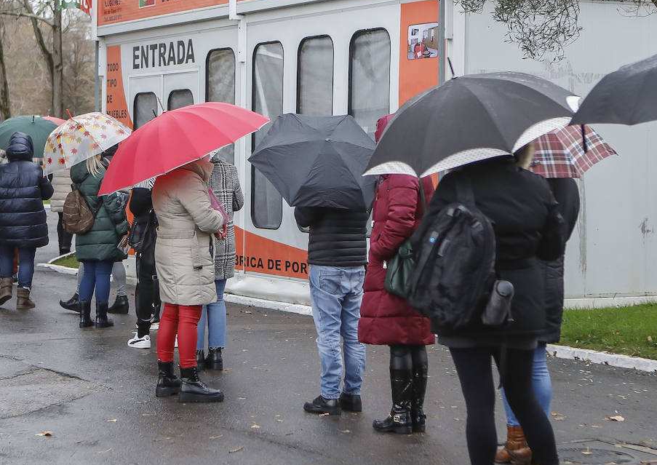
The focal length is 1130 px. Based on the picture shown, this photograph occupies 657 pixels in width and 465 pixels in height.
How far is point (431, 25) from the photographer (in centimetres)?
1079

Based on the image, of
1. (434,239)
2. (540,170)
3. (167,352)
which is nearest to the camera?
(434,239)

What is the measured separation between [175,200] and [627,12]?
5828 mm

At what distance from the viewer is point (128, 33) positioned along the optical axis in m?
15.1

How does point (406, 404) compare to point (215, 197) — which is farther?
point (215, 197)

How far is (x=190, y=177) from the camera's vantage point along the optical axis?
7374mm

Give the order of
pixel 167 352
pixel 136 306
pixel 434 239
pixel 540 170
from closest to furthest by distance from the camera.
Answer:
pixel 434 239 < pixel 540 170 < pixel 167 352 < pixel 136 306

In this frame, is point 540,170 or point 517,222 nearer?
point 517,222

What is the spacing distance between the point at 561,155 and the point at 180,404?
3.14m

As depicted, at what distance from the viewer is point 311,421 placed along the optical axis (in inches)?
275

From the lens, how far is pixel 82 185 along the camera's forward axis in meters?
10.7

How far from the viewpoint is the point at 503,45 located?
1073cm

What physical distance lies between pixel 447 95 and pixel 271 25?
7846 mm

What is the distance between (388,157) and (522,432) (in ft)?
5.62

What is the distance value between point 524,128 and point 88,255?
253 inches

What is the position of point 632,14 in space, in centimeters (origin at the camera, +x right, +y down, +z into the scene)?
(299, -214, 1120)

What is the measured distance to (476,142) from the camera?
15.8 ft

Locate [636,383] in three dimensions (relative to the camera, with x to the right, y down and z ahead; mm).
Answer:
(2220, 1084, 8268)

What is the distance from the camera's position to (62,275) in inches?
608

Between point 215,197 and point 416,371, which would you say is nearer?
point 416,371

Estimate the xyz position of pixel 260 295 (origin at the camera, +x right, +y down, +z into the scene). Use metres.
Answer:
(-0.76, 0.70, 12.62)

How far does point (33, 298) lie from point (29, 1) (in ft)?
58.2

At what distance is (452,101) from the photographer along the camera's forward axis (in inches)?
198
